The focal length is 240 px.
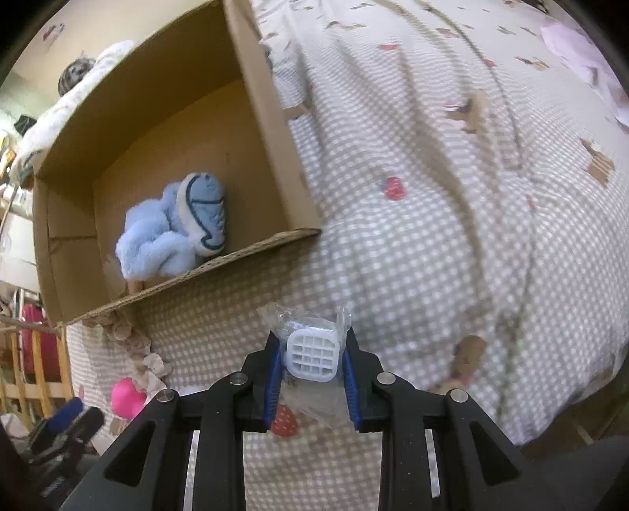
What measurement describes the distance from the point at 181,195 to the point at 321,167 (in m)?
0.11

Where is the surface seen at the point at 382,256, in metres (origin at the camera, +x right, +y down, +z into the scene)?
(0.040, -0.009, 0.134)

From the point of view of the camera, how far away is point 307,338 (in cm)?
9.8

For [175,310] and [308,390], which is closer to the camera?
[308,390]

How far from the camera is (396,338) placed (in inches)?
4.98

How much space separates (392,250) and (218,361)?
141 millimetres

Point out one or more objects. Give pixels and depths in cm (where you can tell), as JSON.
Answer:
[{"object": "crinkly clear bag", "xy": [312, 352]}, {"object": "gingham bedspread", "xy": [452, 236], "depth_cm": 12.6}, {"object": "single fluffy pale-blue plush toy", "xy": [173, 232], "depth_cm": 14.8}]

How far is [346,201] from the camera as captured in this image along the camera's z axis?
0.17m

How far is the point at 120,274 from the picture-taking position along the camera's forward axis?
8.17 inches

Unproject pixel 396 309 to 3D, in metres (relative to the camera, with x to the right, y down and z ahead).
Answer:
(0.046, 0.021, 0.127)

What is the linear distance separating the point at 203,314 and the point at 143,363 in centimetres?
8.0

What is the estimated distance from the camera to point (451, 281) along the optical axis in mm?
121

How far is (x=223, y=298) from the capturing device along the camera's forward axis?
161 mm

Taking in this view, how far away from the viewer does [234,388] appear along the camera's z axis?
0.235 feet

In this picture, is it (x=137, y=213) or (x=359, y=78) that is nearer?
(x=137, y=213)

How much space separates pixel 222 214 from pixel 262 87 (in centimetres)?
10.5

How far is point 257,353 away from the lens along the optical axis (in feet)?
0.31

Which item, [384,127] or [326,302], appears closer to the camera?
[326,302]
